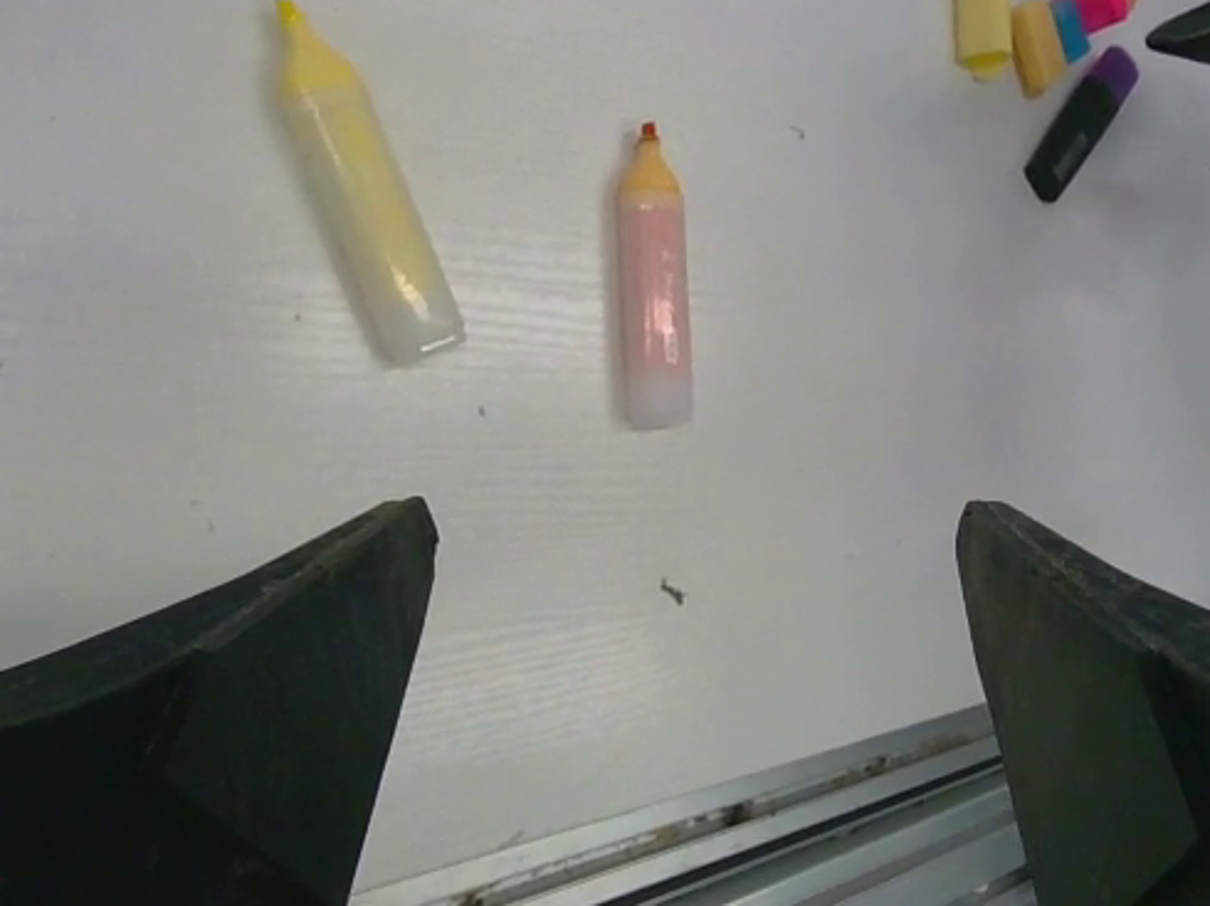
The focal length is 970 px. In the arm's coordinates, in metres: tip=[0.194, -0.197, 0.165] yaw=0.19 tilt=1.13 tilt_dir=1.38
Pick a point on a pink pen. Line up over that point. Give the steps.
Pink pen: pixel (658, 329)
Going straight down, the gripper lands at: (368, 524)
Offset right in the picture: about 0.089 m
Offset up in the picture: about 0.064 m
Picture right, in the arm's axes = (cos(yaw), sin(yaw)) = (cos(0.19), sin(0.19)) = (0.982, 0.189)
Picture up, in the arm's axes = (-sin(yaw), cos(yaw)) = (-0.189, 0.982)
Move = offset right * picture right + offset up * picture up = 0.089 * (0.982, 0.189) + 0.064 * (-0.189, 0.982) = (0.075, 0.080) m
Goal = tip + move = (0.194, -0.197) + (0.075, 0.080) = (0.269, -0.117) m
Distance to move = sqrt(0.075^2 + 0.080^2) = 0.110 m
Lined up already (within 0.02 m)? 0.110 >= 0.02, so no
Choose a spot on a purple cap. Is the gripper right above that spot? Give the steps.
Purple cap: pixel (1112, 70)
Going straight down, the gripper lands at: (368, 524)
Offset right in the picture: about 0.360 m
Offset up in the picture: about 0.231 m
Picture right, in the arm's axes = (cos(yaw), sin(yaw)) = (cos(0.19), sin(0.19)) = (0.982, 0.189)
Picture up, in the arm's axes = (-sin(yaw), cos(yaw)) = (-0.189, 0.982)
Move = offset right * picture right + offset up * picture up = 0.360 * (0.982, 0.189) + 0.231 * (-0.189, 0.982) = (0.310, 0.295) m
Goal = tip + move = (0.194, -0.197) + (0.310, 0.295) = (0.504, 0.098) m
Distance to move = sqrt(0.310^2 + 0.295^2) = 0.428 m
Lined up (within 0.02 m)? 0.428 >= 0.02, so no
